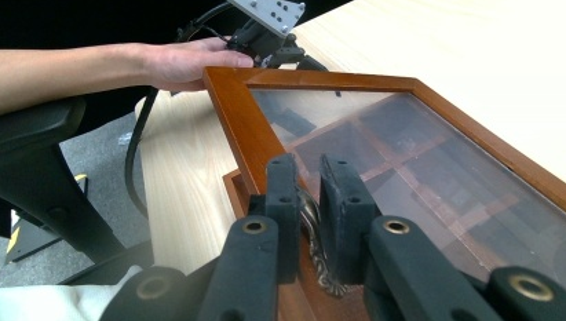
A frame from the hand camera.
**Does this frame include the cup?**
no

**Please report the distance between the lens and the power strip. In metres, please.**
can't see any power strip

**Please report the distance between the lens and the small metal latch. In metres, please.**
0.109 m

**Judging from the image, how far is the surface at [88, 30] from the surface at [394, 81] in metres?**
0.850 m

**Which has the lower depth value, the surface at [84, 274] or the surface at [240, 254]?**
the surface at [240, 254]

